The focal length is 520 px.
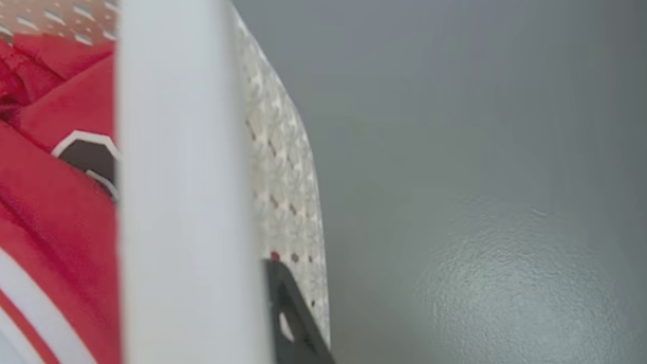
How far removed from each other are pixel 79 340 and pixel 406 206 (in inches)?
6.88

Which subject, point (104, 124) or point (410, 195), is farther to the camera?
point (410, 195)

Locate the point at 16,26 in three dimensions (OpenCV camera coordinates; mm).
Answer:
(-107, -56, 170)

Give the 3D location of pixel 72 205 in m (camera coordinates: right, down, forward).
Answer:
(-0.077, 0.007, 0.149)

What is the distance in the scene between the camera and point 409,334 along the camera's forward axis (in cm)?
25.5

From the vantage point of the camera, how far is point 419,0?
293mm

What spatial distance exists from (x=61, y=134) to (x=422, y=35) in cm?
19.5

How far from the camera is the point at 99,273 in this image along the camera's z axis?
145 millimetres

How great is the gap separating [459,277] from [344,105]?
10.1 cm

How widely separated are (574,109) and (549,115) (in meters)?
0.011

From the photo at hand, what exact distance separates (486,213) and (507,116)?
0.157ft

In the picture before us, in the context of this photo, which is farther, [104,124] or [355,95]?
[355,95]

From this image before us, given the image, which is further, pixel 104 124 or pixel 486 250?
pixel 486 250

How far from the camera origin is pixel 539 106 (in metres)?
0.276

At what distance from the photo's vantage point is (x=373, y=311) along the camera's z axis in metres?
0.257

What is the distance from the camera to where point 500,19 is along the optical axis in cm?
28.7

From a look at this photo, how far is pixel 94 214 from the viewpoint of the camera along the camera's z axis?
150mm

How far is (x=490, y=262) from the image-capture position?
265 millimetres

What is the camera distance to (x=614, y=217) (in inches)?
10.27

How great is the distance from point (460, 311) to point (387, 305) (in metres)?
0.034

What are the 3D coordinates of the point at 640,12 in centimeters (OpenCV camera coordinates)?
(14.2, -7.6, 27.6)
